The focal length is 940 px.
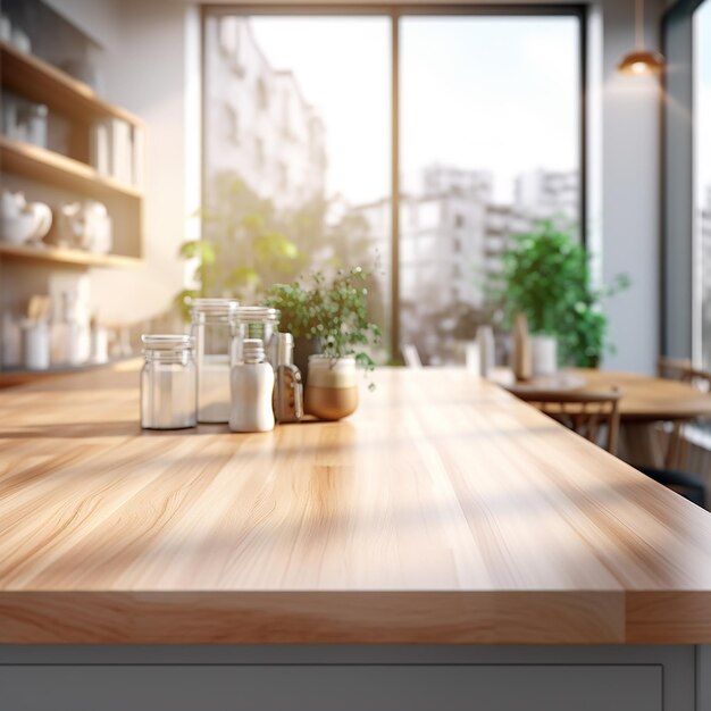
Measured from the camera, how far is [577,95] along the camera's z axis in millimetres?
6020

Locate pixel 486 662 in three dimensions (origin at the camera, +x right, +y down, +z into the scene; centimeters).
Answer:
(11, 25, 78)

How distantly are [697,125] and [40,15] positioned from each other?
11.9 feet

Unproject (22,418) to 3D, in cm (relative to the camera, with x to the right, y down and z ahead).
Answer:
(-64, 12, 181)

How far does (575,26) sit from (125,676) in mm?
5946

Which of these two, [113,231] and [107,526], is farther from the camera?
[113,231]

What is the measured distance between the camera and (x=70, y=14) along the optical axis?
16.5ft

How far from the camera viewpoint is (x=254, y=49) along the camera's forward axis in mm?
6008

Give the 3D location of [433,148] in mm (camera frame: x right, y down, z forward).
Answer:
(495, -1319, 5984)

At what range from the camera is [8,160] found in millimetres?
4250

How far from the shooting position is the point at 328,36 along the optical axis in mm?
5988

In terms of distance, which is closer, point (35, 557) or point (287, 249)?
point (35, 557)

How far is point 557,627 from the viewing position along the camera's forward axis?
0.72 m

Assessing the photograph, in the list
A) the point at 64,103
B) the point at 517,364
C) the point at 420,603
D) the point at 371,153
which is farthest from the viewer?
the point at 371,153

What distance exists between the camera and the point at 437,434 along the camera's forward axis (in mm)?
1637

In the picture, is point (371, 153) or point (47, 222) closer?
point (47, 222)

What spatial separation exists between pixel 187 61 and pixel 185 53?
0.16ft

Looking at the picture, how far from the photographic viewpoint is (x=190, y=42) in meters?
5.81

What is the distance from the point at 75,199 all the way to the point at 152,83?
1021 mm

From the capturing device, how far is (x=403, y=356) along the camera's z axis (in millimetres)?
5996

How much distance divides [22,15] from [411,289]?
9.01 ft

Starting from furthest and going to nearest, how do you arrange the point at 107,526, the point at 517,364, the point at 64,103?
the point at 64,103
the point at 517,364
the point at 107,526

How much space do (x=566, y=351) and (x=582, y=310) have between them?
291 millimetres
